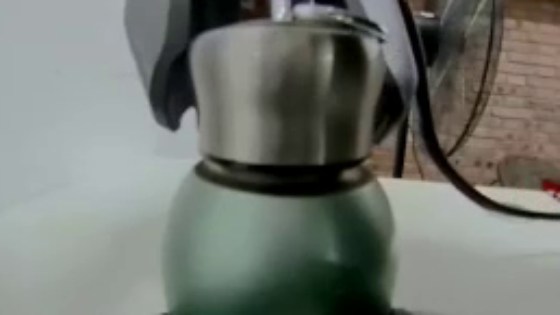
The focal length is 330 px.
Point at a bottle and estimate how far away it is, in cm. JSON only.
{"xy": [281, 229], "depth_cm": 8.4}
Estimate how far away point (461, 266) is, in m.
0.232
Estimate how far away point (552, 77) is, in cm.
128.7
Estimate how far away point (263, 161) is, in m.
0.085
